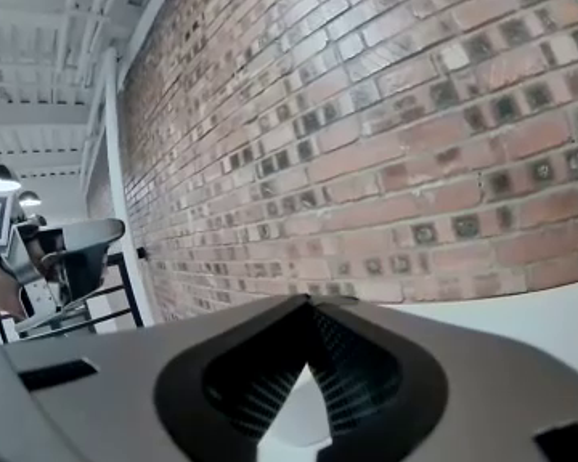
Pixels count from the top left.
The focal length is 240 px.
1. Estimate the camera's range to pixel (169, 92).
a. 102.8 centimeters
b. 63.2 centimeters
a
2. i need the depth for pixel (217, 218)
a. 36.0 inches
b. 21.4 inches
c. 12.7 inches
a
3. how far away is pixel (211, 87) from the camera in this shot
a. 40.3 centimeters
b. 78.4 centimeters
b
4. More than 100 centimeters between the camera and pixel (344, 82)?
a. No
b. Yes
a
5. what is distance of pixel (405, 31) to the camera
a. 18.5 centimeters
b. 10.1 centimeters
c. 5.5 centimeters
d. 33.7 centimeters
d
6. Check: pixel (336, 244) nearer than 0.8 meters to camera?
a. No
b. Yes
b
